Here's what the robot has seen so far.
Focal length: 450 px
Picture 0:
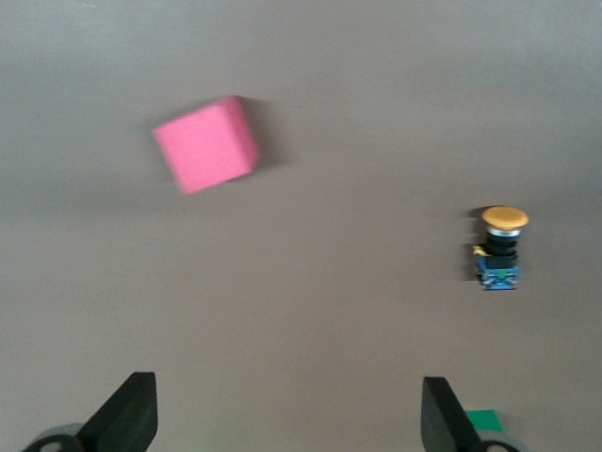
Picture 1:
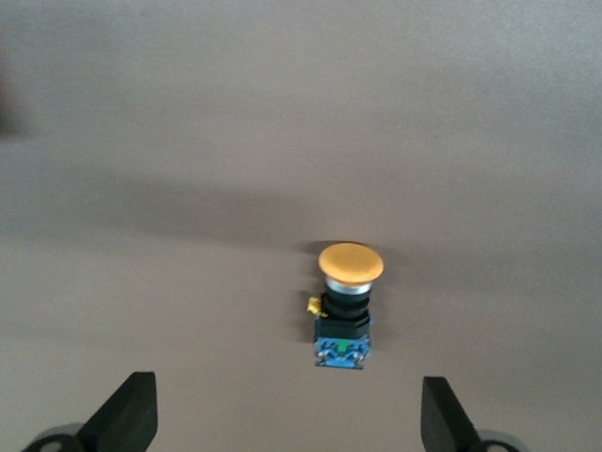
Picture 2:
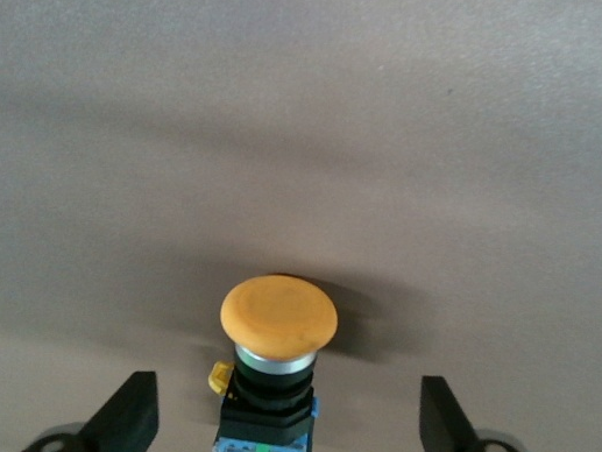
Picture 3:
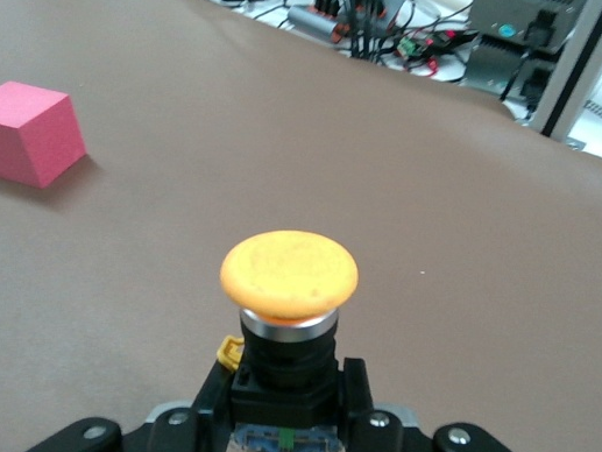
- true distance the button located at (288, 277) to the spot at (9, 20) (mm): 716
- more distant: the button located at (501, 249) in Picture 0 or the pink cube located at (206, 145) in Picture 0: button
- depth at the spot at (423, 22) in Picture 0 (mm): 380
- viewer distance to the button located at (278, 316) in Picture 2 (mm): 147
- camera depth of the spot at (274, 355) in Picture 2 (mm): 141
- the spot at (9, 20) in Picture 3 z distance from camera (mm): 637
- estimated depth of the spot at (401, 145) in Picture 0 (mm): 420
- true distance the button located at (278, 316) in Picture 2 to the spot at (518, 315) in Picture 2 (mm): 90
